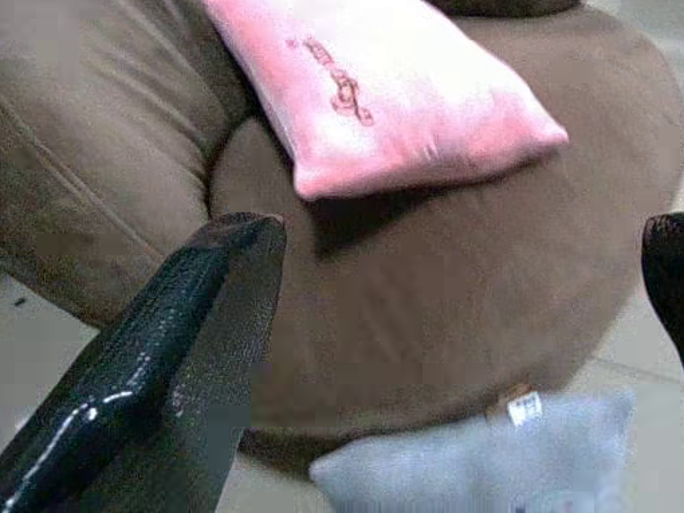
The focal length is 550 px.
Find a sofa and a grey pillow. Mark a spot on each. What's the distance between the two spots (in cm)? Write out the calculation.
Sofa: at (436, 297), depth ≈ 48.8 cm
Grey pillow: at (491, 459), depth ≈ 44.3 cm
Offset across the image ≈ 13.1 cm
Depth offset = 48.8 − 44.3 = 4.5 cm
Distance = √(offset across the image² + depth offset²) = √(13.1² + 4.5²) = 13.9 cm
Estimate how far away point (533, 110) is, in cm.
52.0
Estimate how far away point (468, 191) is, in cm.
54.2
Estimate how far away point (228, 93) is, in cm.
67.6
